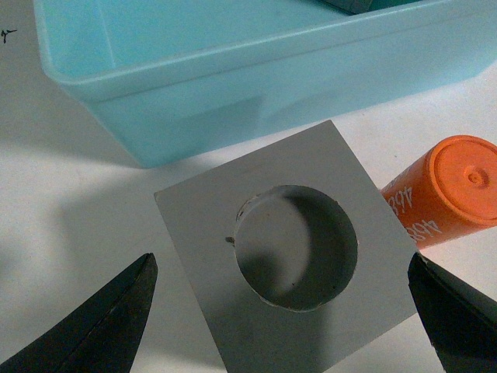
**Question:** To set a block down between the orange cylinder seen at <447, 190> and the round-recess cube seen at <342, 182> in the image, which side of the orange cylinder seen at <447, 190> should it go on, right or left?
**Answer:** left

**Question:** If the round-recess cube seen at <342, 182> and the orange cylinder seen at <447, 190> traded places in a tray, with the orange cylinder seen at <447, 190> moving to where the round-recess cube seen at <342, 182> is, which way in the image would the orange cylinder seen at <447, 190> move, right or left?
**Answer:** left

